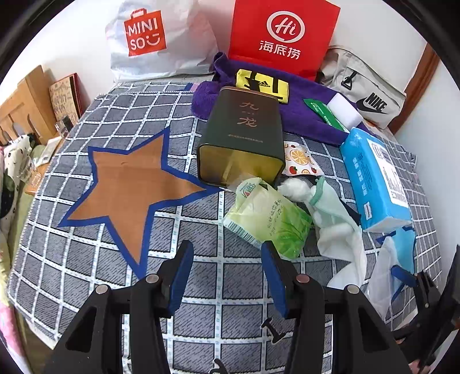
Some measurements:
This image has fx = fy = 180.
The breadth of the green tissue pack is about 0.055 metres.
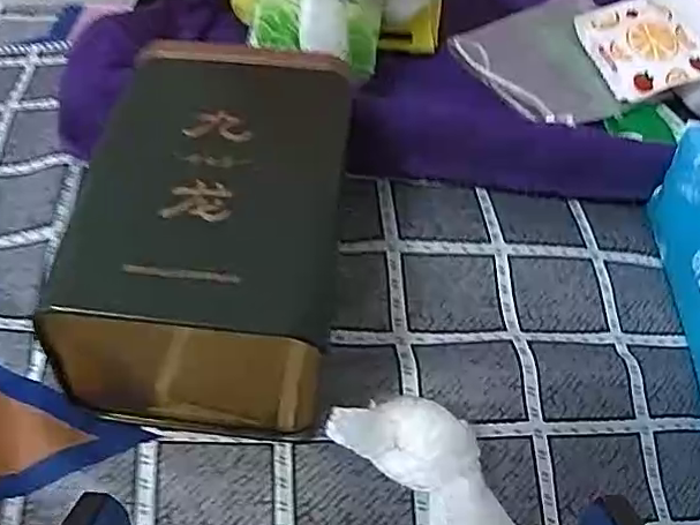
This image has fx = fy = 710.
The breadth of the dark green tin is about 0.077 metres.
